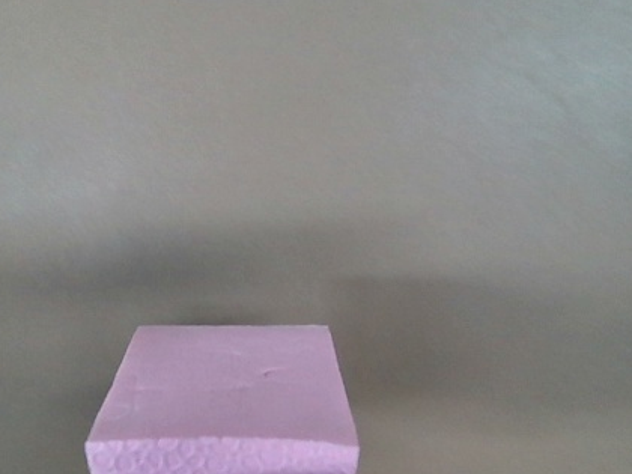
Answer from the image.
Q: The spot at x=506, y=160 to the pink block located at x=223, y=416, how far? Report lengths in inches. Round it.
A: 7 inches
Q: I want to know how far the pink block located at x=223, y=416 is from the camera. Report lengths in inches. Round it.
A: 5 inches
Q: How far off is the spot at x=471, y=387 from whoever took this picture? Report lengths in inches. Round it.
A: 10 inches
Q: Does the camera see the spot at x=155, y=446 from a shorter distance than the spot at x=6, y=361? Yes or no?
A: yes
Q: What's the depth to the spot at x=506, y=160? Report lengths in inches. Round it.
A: 10 inches
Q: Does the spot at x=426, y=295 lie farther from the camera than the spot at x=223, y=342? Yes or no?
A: yes
